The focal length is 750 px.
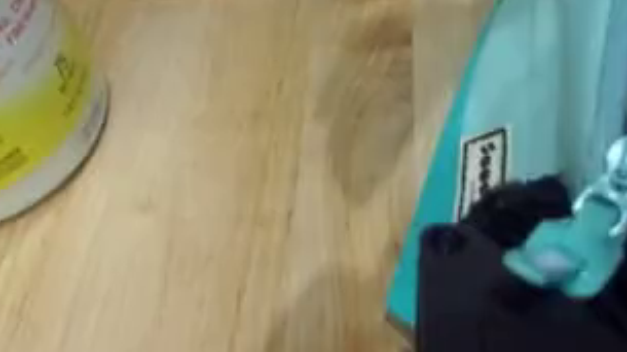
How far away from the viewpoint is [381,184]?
286mm

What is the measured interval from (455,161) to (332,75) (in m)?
0.114

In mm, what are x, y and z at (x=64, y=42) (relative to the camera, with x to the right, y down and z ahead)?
(-90, -49, 286)

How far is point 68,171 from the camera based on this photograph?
0.302 m

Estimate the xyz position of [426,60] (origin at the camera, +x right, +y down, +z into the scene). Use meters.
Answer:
(0.049, -0.049, 0.316)

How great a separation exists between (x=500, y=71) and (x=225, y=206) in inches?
4.86

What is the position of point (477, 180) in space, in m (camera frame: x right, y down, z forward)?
(0.047, 0.001, 0.208)

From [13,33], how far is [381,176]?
0.135m

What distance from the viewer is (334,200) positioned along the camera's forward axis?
285 millimetres

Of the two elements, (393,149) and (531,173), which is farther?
(393,149)

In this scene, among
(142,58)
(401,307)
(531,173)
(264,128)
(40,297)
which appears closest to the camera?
(531,173)

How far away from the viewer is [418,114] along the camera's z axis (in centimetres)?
30.1

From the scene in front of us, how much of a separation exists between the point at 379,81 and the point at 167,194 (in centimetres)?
9.7

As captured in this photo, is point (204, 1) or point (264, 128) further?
point (204, 1)

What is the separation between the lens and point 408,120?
0.982ft

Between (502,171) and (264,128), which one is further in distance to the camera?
(264,128)

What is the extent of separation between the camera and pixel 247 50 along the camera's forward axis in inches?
13.12

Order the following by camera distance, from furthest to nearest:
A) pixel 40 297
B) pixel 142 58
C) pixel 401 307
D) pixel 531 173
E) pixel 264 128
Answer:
pixel 142 58 → pixel 264 128 → pixel 40 297 → pixel 401 307 → pixel 531 173

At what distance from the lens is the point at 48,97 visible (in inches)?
11.01

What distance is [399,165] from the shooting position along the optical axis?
289 mm

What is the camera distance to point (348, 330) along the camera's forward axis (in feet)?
0.840

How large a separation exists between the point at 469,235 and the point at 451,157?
0.063 m

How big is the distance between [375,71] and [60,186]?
13.3cm
